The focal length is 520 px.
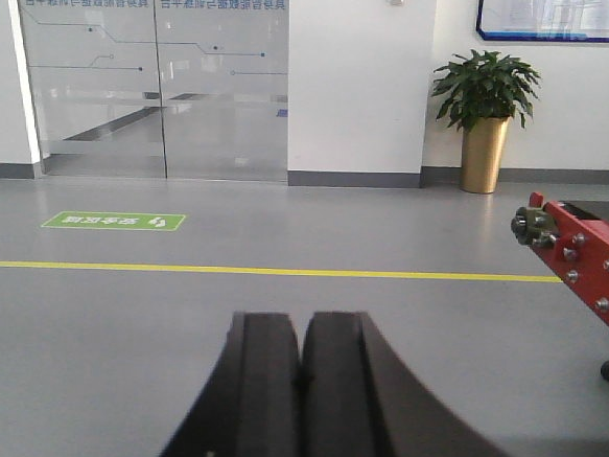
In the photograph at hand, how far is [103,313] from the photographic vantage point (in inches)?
76.08

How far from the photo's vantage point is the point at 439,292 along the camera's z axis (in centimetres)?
213.7

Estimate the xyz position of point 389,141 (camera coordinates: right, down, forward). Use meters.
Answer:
(0.581, -0.596, 3.492)

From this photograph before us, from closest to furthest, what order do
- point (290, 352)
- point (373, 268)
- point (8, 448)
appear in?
point (290, 352), point (8, 448), point (373, 268)

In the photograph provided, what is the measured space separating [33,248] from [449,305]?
1.96 meters

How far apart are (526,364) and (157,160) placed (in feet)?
9.25

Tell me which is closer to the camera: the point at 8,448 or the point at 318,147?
the point at 8,448

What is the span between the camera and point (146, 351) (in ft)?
5.61

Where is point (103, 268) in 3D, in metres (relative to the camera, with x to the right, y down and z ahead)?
(-0.899, 0.178, 2.307)

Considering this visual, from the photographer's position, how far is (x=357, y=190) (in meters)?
3.52

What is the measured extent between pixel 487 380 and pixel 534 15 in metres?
2.79

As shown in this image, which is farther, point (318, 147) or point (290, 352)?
point (318, 147)

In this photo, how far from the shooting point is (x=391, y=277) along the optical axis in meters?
2.26

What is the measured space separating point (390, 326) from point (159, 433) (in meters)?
0.88

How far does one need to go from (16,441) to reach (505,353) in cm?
146.7

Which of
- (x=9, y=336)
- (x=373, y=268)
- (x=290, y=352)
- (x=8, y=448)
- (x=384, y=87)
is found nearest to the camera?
(x=290, y=352)

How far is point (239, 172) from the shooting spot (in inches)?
143.65

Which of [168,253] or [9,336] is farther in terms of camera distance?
[168,253]

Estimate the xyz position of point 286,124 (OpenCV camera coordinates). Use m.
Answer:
(-0.122, -0.718, 3.517)

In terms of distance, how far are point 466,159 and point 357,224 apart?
1116 mm

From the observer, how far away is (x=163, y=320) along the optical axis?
1893mm

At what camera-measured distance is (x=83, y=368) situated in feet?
5.32

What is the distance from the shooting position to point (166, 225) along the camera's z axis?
2.82 meters
